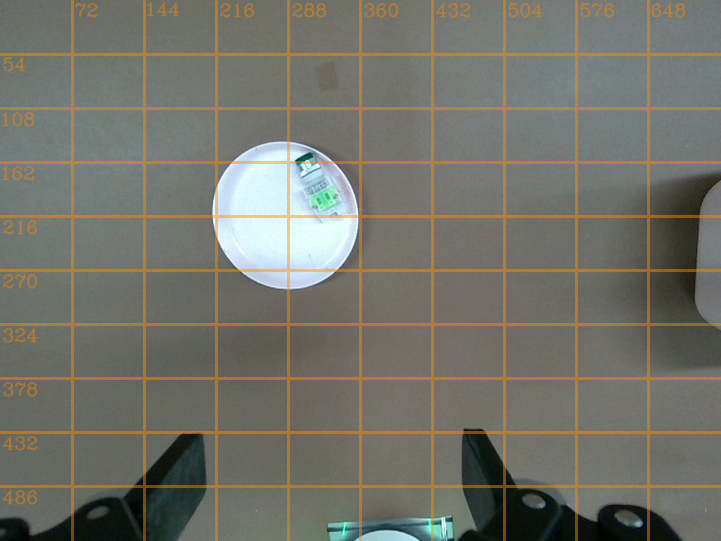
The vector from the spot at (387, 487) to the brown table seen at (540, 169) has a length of twenty inches.
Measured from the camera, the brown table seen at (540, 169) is twenty-one inches away.
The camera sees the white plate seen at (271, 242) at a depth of twenty-three inches.
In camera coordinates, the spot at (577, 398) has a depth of twenty-four inches.
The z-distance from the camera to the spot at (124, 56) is twenty-one inches.
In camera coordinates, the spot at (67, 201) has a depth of twenty-three inches.
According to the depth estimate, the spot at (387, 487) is twenty-six inches from the camera.
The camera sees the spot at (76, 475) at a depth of twenty-seven inches.
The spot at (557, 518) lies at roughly four inches from the camera.
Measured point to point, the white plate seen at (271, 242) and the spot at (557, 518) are twenty inches apart.
